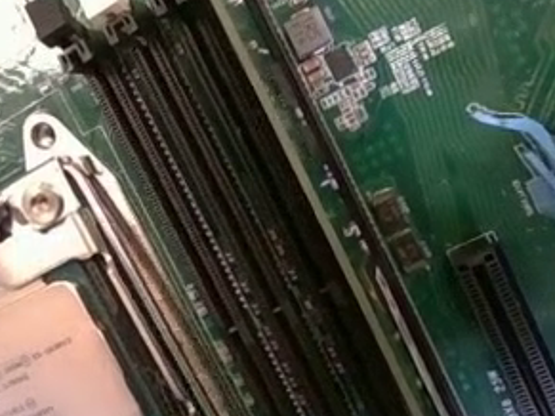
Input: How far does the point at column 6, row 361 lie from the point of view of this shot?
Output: As far as I can tell, the point at column 6, row 361 is 15.8 cm from the camera.
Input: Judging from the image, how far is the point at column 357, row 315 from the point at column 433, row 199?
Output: From the point at column 357, row 315 to the point at column 433, row 199 it is 2.7 cm.
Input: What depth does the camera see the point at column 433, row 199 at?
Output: Looking through the camera, the point at column 433, row 199 is about 15.0 cm away.
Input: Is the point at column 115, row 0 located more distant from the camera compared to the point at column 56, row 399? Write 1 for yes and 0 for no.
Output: 0
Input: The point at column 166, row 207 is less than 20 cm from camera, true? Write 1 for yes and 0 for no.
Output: 1
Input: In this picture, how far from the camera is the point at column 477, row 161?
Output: The depth at the point at column 477, row 161 is 14.8 cm.
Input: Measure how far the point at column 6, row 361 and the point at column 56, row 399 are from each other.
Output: Measured point to point, the point at column 6, row 361 and the point at column 56, row 399 are 1.4 cm apart.
